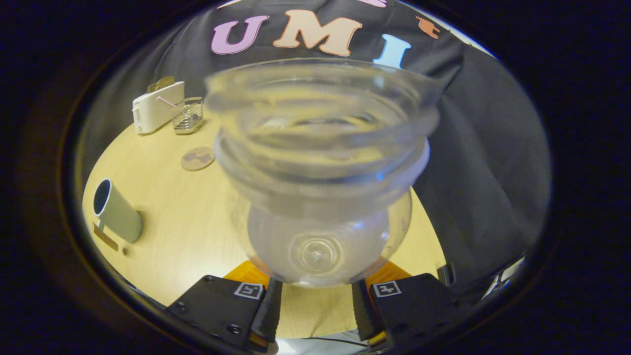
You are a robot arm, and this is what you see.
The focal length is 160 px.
How far from the camera would you say the point at column 453, row 191 is? 0.600 m.
Give the pixel coordinates of the table. column 197, row 231
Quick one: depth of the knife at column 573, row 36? I don't see any knife in this image.
If I drew a straight line from the point at column 411, row 246 to the point at column 430, row 145, how long would it be? 0.714 m.
